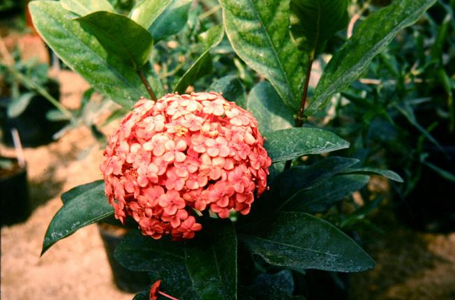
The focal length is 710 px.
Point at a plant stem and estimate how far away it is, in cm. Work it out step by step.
Location: (303, 102)
Edges: (286, 169), (312, 54)
Size in pixels = √((312 − 286)² + (169 − 54)²) = 118 px
Physical size ≈ 9.7 cm
Distance = focal length × physical size / size in pixels = 710 × 9.7 / 118 = 58.4 cm
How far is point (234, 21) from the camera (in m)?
0.551
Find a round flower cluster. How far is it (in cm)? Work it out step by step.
Location: (184, 163)
Edges: (106, 185), (262, 139)
Size in pixels = √((262 − 106)² + (185 − 139)²) = 163 px
Physical size ≈ 11.3 cm
Distance = focal length × physical size / size in pixels = 710 × 11.3 / 163 = 49.2 cm
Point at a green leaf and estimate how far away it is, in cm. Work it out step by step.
Location: (304, 244)
Edges: (237, 229), (374, 262)
Size in pixels = √((374 − 237)² + (262 − 229)²) = 141 px
Physical size ≈ 10.3 cm
Distance = focal length × physical size / size in pixels = 710 × 10.3 / 141 = 51.9 cm
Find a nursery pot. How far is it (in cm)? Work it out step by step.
Location: (117, 269)
Edges: (102, 222), (136, 291)
Size in pixels = √((136 − 102)² + (291 − 222)²) = 77 px
Physical size ≈ 9.7 cm
Distance = focal length × physical size / size in pixels = 710 × 9.7 / 77 = 89.4 cm
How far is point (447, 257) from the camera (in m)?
1.038
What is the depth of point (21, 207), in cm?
113.7
